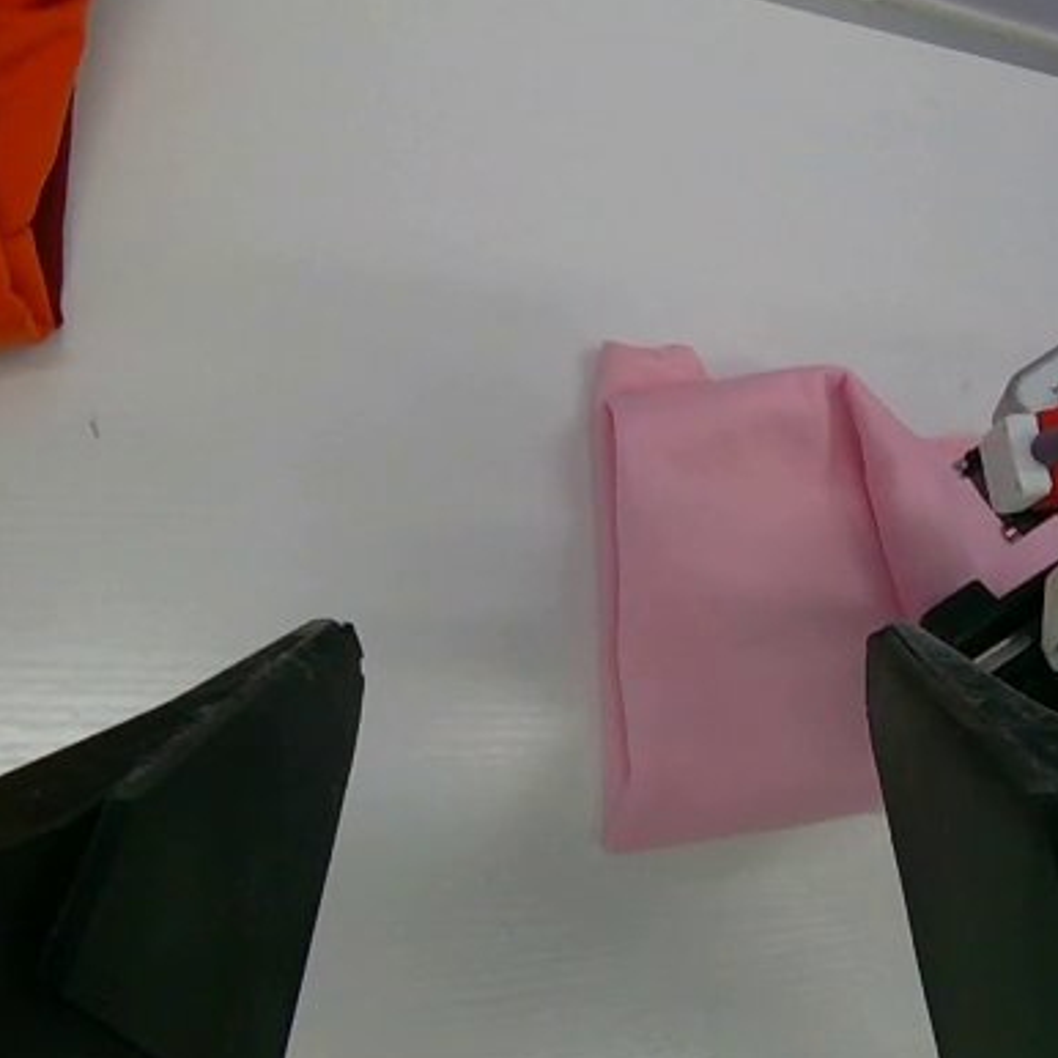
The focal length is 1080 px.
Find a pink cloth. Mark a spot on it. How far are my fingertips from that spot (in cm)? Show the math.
Where the fingertips would meet: at (615, 636), depth ≈ 14.9 cm
Pink cloth: at (779, 519), depth ≈ 44.0 cm
Forward = object depth − fingertip depth = 44.0 − 14.9 = 29.1 cm
Right of the fingertips ≈ 5.6 cm
Down from the fingertips ≈ -1.6 cm
Distance = √(forward² + right² + down²) = √(29.1² + 5.6² + (-1.6)²) = 29.7 cm
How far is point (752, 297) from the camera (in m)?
0.467
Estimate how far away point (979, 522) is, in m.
0.470
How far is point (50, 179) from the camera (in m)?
0.357
